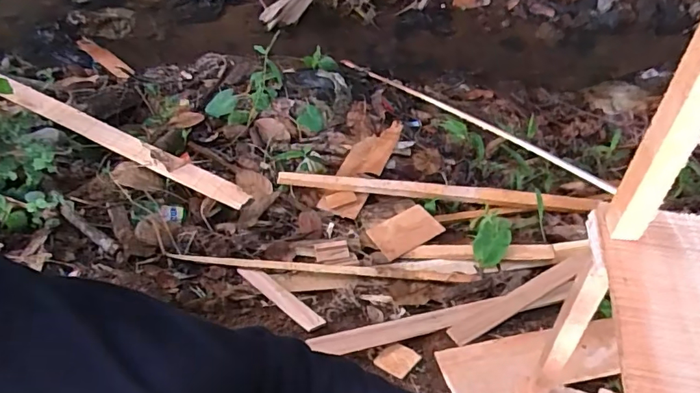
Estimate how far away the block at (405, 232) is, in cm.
114.1
